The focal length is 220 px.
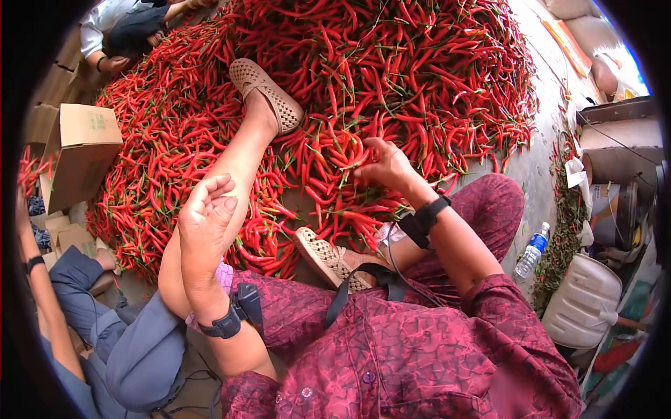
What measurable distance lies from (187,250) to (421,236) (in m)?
0.359

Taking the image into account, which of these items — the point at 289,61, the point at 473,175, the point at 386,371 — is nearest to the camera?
the point at 386,371

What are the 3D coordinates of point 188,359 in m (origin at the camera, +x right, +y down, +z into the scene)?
(-0.575, 0.533, 0.505)

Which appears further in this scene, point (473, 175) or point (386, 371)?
point (473, 175)

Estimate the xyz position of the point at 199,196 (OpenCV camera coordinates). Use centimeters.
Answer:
(-17.2, -2.3, 21.5)

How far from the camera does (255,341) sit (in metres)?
0.279

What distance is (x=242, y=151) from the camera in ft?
1.198

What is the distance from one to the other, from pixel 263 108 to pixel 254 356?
46.0 cm

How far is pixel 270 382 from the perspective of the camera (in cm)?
22.8

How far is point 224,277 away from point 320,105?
16.33 inches

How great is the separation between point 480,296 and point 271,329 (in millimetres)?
343

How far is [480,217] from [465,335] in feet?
0.823

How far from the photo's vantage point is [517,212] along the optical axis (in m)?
0.327

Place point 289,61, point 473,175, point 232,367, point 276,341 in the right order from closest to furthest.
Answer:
point 232,367 → point 276,341 → point 289,61 → point 473,175

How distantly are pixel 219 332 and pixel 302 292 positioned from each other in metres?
0.190

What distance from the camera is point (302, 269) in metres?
0.514

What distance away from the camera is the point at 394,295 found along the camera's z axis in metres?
0.334

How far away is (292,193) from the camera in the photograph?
0.492 m

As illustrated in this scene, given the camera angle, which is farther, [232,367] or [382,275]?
[382,275]

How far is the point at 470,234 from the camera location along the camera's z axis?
0.289 metres

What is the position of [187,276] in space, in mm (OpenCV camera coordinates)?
(-183, 71, 196)

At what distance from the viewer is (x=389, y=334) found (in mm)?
202

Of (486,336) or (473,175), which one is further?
(473,175)
